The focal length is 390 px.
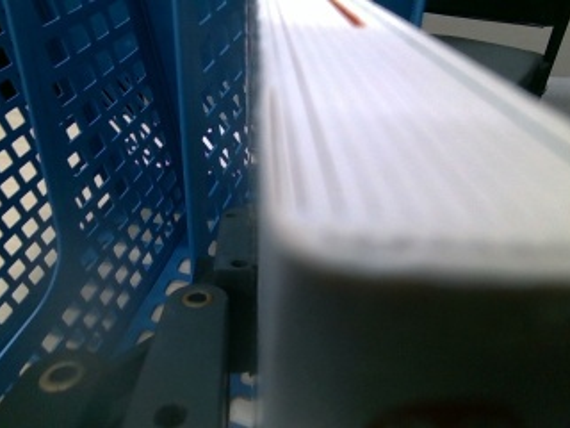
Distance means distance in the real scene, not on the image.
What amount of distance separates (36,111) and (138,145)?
3.58 inches

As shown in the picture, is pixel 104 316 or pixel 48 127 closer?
pixel 48 127

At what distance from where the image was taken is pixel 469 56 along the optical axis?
107.4cm

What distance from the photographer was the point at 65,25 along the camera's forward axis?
189 mm

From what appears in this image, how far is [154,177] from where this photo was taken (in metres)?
0.29

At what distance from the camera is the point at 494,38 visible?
1.17 m

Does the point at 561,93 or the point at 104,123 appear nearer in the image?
the point at 104,123

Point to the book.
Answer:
(440, 232)

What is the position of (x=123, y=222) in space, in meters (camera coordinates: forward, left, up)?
(0.261, 0.113, -0.006)

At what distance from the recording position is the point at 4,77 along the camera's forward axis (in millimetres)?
236

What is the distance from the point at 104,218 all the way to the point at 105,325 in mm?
81

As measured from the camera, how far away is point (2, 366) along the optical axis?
0.596ft

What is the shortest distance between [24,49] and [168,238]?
0.617 feet

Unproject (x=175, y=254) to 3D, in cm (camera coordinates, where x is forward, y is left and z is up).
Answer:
(33.3, 9.6, -3.5)

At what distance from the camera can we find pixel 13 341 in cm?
18.5

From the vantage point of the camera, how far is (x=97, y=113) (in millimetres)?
222

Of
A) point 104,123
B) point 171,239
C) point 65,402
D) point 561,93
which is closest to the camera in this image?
point 65,402

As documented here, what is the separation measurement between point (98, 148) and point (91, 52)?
56mm
